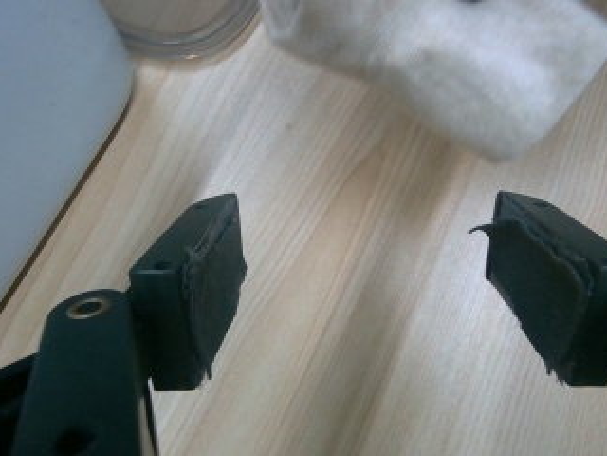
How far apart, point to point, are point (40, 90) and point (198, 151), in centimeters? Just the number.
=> 5.7
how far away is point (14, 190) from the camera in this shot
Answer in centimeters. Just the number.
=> 13.8
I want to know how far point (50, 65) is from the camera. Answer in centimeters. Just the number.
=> 13.1
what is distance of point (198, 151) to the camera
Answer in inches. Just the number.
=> 6.8
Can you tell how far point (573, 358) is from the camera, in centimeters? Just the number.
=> 5.8
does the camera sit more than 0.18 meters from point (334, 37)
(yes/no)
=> No
